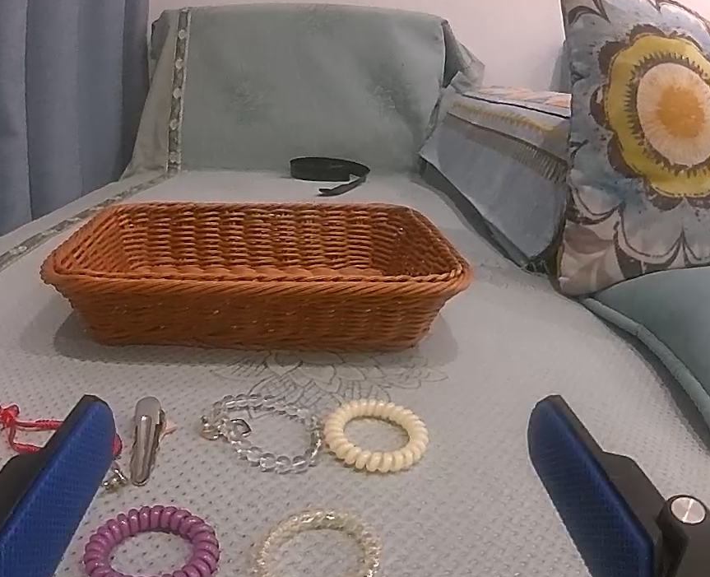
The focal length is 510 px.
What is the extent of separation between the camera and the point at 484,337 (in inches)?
15.70

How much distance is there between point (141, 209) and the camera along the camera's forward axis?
445 mm

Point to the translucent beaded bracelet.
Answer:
(317, 560)

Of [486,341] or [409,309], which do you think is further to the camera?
[486,341]

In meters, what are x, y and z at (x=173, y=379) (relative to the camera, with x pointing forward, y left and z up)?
(0.301, 0.113, -0.058)

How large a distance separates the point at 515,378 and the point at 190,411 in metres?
0.218

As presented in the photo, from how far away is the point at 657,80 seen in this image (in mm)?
412

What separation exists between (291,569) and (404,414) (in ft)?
0.378

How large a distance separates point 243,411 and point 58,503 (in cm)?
21.1

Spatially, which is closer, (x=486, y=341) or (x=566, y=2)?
(x=486, y=341)

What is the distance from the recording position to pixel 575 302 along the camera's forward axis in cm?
51.3

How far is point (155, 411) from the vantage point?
251 millimetres

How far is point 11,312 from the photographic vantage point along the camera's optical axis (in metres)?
0.363

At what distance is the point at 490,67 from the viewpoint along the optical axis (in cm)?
138.4

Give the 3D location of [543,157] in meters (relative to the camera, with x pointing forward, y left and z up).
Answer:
(0.629, -0.253, 0.171)

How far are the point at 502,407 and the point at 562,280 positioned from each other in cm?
26.7

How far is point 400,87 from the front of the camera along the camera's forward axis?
1.221m
